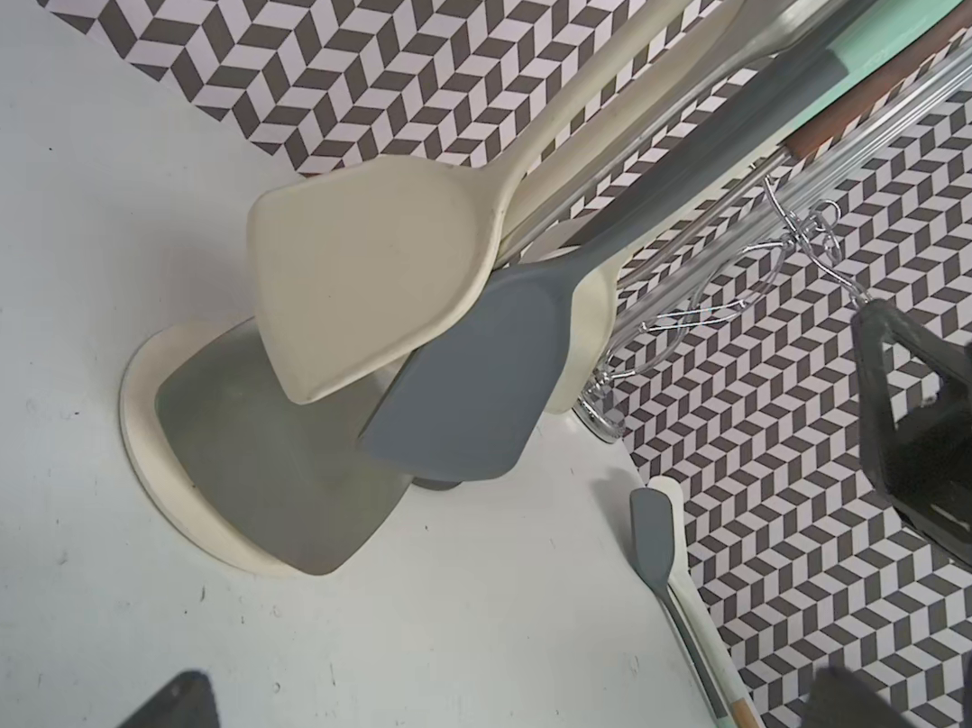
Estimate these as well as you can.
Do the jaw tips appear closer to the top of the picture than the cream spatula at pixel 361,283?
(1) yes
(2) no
2
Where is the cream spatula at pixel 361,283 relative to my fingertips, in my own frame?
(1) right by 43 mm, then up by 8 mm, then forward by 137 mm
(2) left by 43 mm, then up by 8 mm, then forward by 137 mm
2
